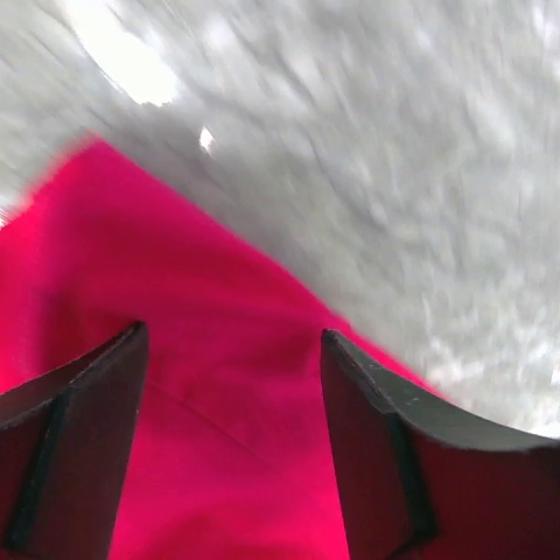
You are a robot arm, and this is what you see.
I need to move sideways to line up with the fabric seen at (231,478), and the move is 2 mm to the left.
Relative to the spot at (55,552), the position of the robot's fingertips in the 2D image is higher.
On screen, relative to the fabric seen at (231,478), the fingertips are higher.
